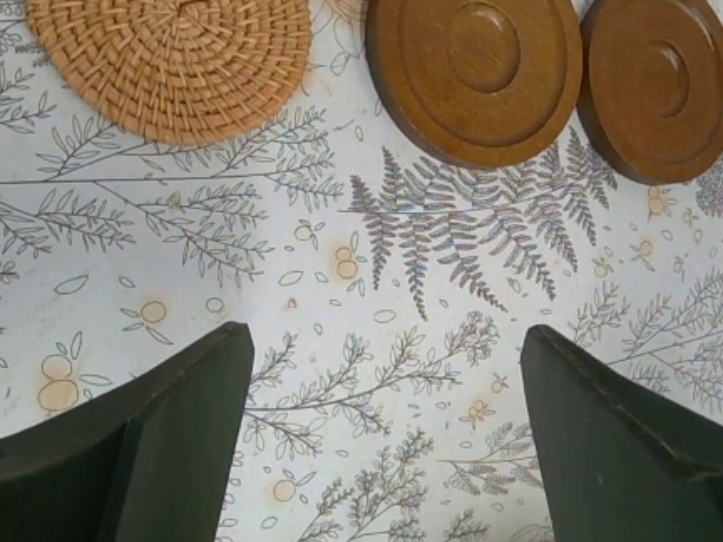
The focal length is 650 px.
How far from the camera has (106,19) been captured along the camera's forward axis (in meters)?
0.230

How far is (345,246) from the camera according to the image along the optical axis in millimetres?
273

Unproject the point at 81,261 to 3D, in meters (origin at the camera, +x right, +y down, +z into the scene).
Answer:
(-0.099, -0.003, 0.235)

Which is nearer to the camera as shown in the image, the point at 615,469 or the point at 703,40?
the point at 615,469

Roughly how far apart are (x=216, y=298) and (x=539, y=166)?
0.164m

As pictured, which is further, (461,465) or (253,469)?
(461,465)

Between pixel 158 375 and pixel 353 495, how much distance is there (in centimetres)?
18.7

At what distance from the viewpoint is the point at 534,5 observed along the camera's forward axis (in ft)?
0.964

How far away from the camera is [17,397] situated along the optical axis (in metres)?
0.229

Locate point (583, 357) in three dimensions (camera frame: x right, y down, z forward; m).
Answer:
(0.041, 0.016, 0.117)

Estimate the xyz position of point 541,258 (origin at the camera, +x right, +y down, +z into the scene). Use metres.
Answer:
(0.088, -0.006, 0.312)

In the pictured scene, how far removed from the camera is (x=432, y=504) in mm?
294

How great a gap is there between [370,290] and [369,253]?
0.016 meters

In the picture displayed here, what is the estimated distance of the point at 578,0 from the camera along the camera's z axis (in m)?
0.315

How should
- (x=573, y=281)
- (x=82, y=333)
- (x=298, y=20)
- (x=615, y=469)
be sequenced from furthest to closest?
(x=573, y=281)
(x=298, y=20)
(x=82, y=333)
(x=615, y=469)

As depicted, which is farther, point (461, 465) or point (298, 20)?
point (461, 465)

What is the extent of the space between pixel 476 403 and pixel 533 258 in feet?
0.245

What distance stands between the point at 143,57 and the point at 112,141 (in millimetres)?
32

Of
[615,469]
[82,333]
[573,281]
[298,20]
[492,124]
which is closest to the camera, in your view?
[615,469]

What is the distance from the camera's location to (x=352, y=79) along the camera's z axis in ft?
0.890

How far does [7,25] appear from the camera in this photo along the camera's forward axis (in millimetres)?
223

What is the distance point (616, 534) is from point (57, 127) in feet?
0.714

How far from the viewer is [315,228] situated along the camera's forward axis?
0.268m
